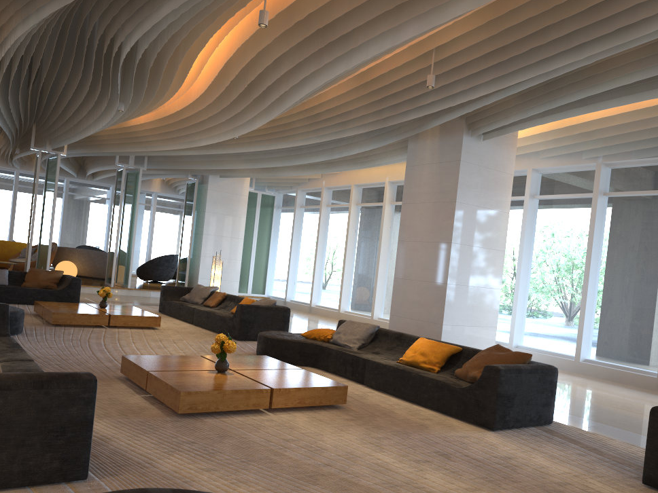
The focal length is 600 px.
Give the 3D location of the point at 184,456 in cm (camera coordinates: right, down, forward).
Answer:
(-91, 133, 378)

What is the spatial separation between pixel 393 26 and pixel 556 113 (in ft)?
10.3

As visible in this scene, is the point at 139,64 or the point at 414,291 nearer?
the point at 414,291

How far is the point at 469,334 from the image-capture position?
368 inches

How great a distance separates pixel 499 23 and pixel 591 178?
5.04 m

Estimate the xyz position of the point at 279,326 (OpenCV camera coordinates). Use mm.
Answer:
(-810, 1310, 9770)

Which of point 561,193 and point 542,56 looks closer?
point 542,56

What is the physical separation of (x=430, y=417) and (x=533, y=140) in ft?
21.6

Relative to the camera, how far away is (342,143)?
38.2 ft

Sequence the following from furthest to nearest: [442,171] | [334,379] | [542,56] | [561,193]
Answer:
[561,193], [442,171], [334,379], [542,56]

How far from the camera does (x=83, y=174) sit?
22.0m

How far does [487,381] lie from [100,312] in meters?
6.61

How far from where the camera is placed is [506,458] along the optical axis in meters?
4.42

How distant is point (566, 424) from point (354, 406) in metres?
2.10

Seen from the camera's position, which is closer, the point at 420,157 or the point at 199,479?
the point at 199,479

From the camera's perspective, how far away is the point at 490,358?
5925mm

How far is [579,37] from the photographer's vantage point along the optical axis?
5.54 meters

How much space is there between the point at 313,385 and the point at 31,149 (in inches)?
554

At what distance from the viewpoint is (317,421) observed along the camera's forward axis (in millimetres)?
4965

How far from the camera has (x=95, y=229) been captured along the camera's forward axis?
897 inches

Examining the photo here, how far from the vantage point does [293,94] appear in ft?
27.8

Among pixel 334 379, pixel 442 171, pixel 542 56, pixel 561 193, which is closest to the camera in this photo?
pixel 542 56

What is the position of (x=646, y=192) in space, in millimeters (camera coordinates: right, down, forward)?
(4955, -844, 9272)
